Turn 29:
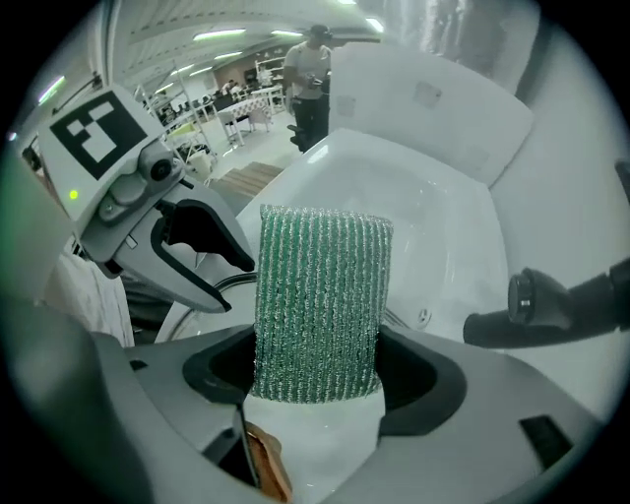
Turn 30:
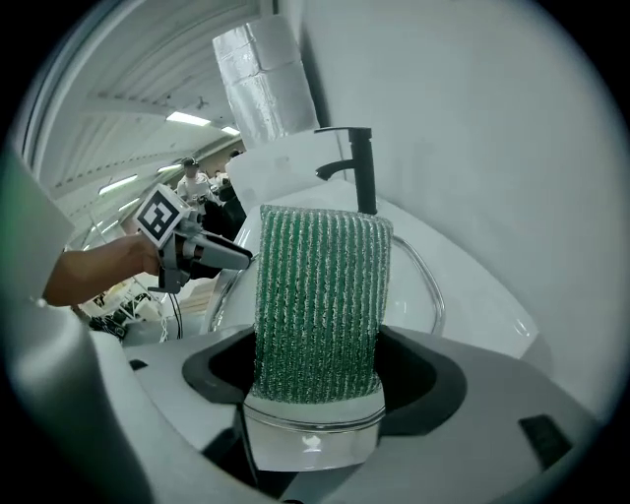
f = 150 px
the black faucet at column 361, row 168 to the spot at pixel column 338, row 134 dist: 44.5 centimetres
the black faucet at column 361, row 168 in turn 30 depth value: 25.8 centimetres
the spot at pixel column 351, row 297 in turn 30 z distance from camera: 9.2 centimetres
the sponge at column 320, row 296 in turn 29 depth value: 7.1 centimetres
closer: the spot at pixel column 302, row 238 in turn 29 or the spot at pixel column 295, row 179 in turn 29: the spot at pixel column 302, row 238 in turn 29
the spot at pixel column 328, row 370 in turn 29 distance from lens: 6.5 centimetres
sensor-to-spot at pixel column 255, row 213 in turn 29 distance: 20.3 centimetres
